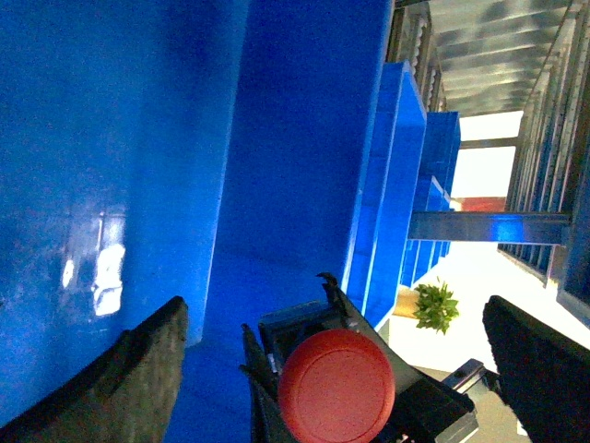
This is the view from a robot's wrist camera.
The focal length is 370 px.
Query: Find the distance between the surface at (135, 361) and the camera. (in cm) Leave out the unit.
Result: 7.5
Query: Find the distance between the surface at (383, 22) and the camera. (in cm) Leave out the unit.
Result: 37.1
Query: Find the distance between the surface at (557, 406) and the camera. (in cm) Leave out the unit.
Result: 7.5
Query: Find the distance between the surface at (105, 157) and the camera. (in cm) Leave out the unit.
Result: 29.3
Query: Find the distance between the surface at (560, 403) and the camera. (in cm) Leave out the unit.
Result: 7.4
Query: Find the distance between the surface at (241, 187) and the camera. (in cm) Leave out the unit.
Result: 42.5
